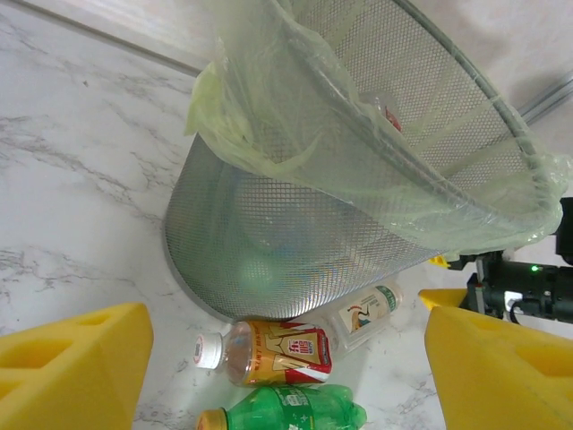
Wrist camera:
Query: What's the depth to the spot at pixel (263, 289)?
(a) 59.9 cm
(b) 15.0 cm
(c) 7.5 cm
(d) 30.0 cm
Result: d
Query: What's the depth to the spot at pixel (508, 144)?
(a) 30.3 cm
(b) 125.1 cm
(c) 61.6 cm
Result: a
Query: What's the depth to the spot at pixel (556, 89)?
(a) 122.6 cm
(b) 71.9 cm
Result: b
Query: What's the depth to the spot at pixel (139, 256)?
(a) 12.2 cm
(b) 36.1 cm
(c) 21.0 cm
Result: b
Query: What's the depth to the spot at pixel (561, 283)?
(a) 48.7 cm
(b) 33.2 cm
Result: b
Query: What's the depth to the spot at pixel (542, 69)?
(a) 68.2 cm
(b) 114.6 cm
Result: a
